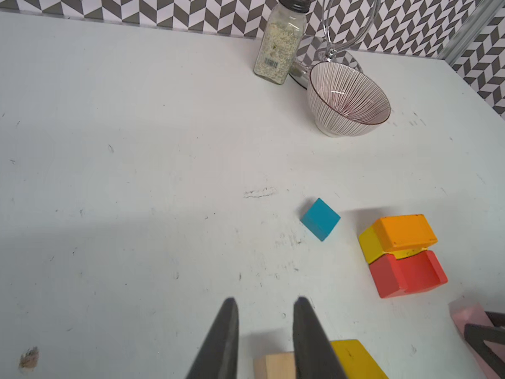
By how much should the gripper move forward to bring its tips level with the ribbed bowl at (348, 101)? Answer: Around 0.342 meters forward.
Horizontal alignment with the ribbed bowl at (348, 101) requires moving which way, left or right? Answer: Looks like right.
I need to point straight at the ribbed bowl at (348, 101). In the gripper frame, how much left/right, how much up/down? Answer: Move the gripper 0.133 meters right and 0.037 meters down.
